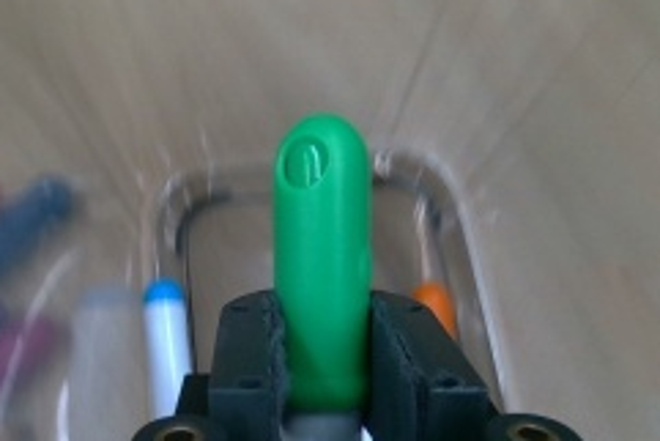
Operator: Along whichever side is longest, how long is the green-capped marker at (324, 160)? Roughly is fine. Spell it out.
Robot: five centimetres
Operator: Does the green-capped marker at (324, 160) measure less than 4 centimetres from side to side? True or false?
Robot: true
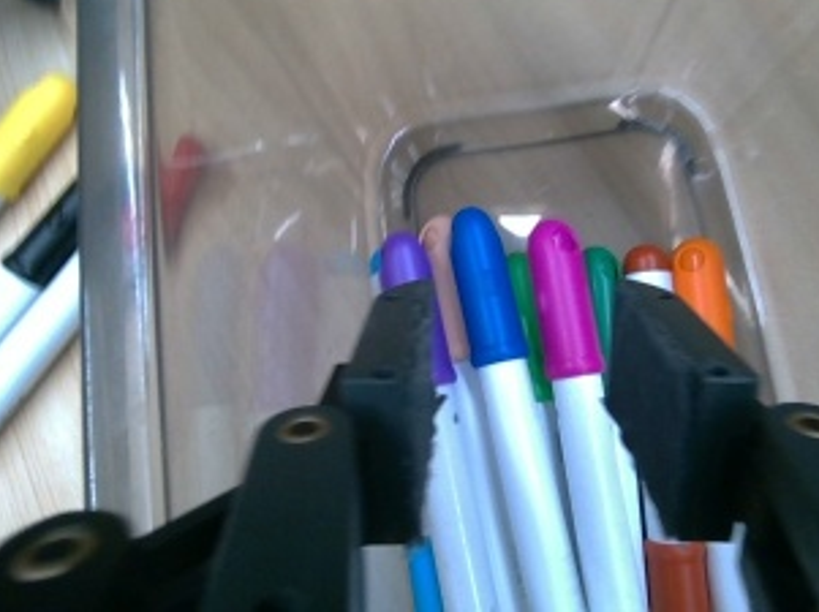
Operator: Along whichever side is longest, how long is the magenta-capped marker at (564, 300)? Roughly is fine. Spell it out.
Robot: five centimetres
